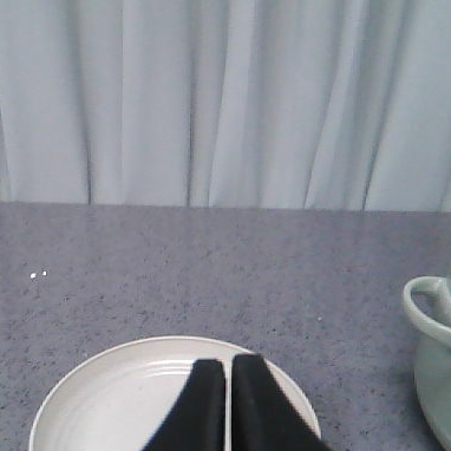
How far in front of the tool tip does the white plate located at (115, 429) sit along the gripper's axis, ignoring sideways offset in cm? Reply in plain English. Estimated 24.8 centimeters.
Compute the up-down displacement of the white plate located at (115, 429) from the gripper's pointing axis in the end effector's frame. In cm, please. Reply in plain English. Nudge it 20.5 centimeters down.
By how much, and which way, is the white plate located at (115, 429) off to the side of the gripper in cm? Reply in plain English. 7.6 centimeters left, more or less.
